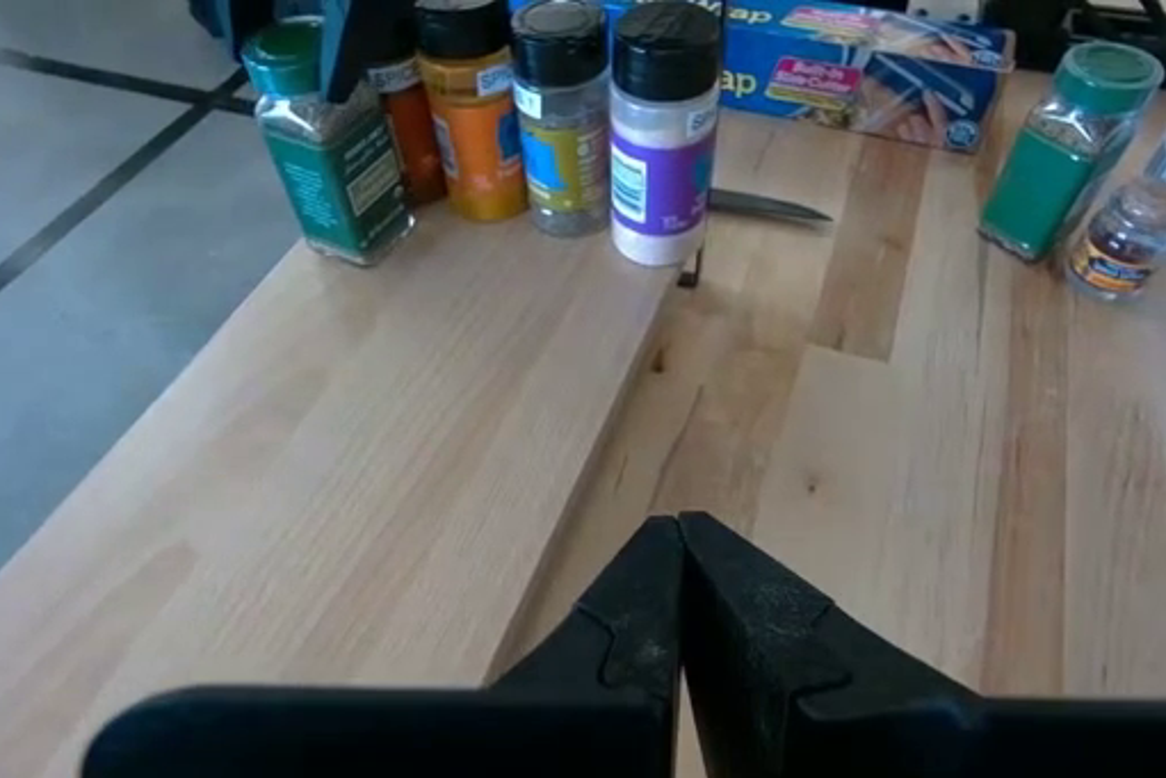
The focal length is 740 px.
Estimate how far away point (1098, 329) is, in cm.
39.4
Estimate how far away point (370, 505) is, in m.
0.295
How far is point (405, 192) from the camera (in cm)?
39.2
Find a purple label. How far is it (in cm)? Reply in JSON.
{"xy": [658, 174], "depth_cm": 32.7}
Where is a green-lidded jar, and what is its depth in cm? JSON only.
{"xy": [329, 138], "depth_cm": 32.1}
